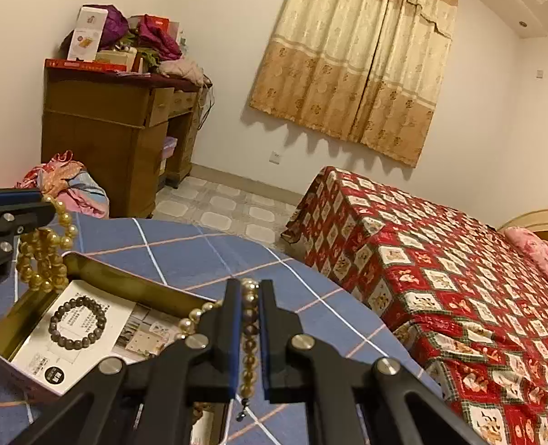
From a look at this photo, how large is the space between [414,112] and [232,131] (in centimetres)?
155.9

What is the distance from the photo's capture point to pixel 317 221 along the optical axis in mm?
1307

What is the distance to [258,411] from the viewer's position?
214mm

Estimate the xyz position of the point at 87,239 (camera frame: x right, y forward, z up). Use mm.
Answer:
(-251, 317, -24)

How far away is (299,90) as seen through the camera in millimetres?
1989

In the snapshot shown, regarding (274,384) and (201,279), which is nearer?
(274,384)

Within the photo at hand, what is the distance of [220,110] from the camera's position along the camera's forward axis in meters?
2.095

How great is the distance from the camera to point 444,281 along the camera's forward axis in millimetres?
563

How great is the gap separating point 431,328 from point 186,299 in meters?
0.417

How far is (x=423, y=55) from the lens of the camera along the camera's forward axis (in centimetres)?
180.4

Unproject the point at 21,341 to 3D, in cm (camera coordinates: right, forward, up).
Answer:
(-22.9, 16.0, -11.5)

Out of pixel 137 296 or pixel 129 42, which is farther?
pixel 129 42

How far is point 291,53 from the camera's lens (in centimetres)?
184.9

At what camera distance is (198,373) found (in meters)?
0.065

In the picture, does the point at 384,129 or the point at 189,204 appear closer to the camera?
the point at 189,204

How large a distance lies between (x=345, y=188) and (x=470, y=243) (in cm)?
65.1

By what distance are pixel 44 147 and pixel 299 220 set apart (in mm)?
1469

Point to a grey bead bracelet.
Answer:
(77,321)
